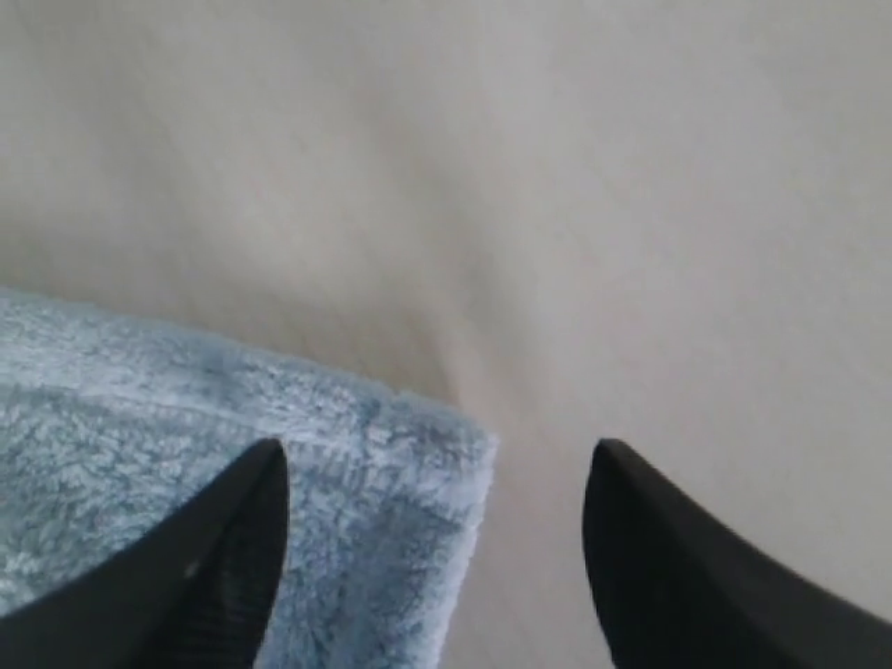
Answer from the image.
TCP advance needed to reach the towel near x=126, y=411 (centimeters)	0.7
the towel L/R of the jaws	left
EE vertical move in image to aim at the towel	up
